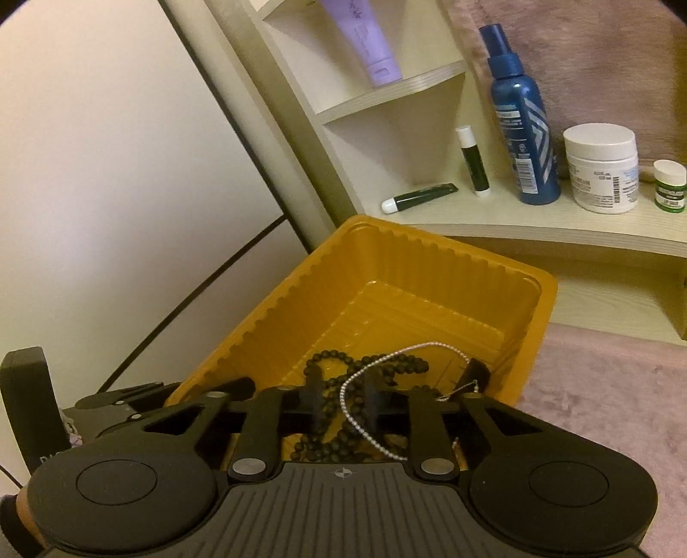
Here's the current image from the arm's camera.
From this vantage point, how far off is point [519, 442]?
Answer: 6.0 cm from the camera.
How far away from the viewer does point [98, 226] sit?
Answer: About 33.3 cm from the camera.
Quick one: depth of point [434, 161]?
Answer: I'd estimate 33.4 cm.
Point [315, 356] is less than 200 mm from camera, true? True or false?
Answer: false
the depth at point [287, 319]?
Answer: Roughly 28.6 cm.
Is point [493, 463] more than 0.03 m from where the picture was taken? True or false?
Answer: true
